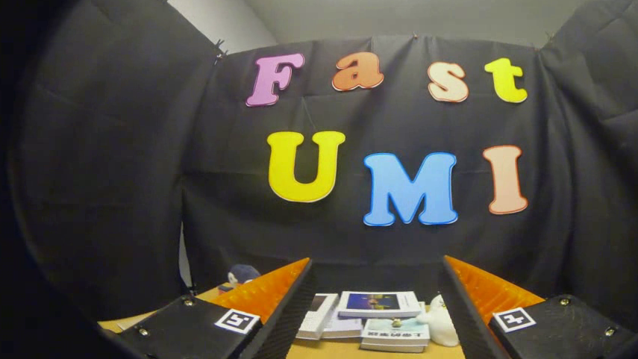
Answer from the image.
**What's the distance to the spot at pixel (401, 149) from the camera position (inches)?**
35.2 inches

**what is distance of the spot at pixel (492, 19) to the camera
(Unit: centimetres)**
143.7 centimetres

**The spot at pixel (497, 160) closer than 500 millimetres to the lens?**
no

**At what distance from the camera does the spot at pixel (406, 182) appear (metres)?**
0.872 metres

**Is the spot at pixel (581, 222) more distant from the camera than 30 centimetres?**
yes

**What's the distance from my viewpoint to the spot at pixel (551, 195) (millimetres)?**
628 millimetres

